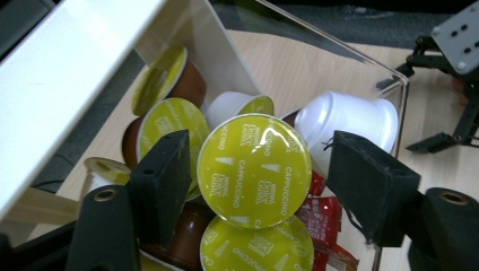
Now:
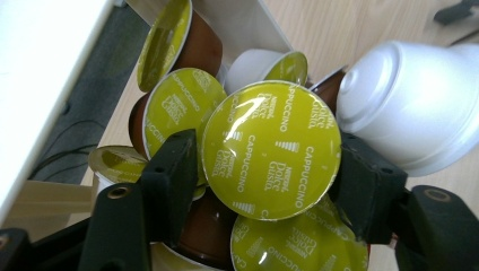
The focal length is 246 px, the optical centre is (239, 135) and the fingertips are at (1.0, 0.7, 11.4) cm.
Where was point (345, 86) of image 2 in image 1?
[298, 120]
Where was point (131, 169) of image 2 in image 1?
[121, 177]
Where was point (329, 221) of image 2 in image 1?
[284, 229]
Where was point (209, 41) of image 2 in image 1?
[197, 81]
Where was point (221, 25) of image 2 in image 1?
[207, 71]
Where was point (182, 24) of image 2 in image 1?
[177, 65]
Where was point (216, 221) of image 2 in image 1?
[189, 231]
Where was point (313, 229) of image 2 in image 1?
[271, 234]
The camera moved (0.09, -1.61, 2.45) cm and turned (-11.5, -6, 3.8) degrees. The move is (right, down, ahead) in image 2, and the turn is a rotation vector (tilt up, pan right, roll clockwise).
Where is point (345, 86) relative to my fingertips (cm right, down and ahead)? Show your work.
In image 1: (298, 120)
Lens distortion: small
With the camera's turn undone = (298, 120) rotated by (11.5, 6, -3.8) degrees = (326, 63)
Parallax in y = 63 - 86 = -23 px
Pixels from centre = 63 - 135 = -72 px
Depth = (focal length * move down - pixels from centre * move ahead) / parallax = (246 * (-1.61) - (-72) * 2.45) / (-23) = (-396.06 - (-176.4)) / (-23) = -219.66 / (-23) = 9.6 cm
Right of the camera = (x - centre x) * depth / focal length = (345 - 239) * 9.6 / 246 = 4.1 cm
Down from the camera = (y - centre y) * depth / focal length = (86 - 135) * 9.6 / 246 = -1.9 cm
From the fingertips = (right, down, depth) - fingertips = (4.1, -1.9, 9.6) - (1.0, 0.7, 11.4) = (3.1, -2.6, -1.8) cm
Between the fingers? no
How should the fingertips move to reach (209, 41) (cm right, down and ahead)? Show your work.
In image 1: (197, 81)
Lens distortion: small
With the camera's turn undone = (197, 81) rotated by (11.5, 6, -3.8) degrees = (216, 30)
Parallax in y = 30 - 41 = -11 px
Pixels from centre = 30 - 135 = -105 px
Depth = (focal length * move down - pixels from centre * move ahead) / parallax = (246 * (-1.61) - (-105) * 2.45) / (-11) = (-396.06 - (-257.25)) / (-11) = -138.81 / (-11) = 12.6 cm
Right of the camera = (x - centre x) * depth / focal length = (209 - 239) * 12.6 / 246 = -1.5 cm
Down from the camera = (y - centre y) * depth / focal length = (41 - 135) * 12.6 / 246 = -4.8 cm
From the fingertips = (right, down, depth) - fingertips = (-1.5, -4.8, 12.6) - (1.0, 0.7, 11.4) = (-2.5, -5.5, 1.2) cm
Between the fingers? no
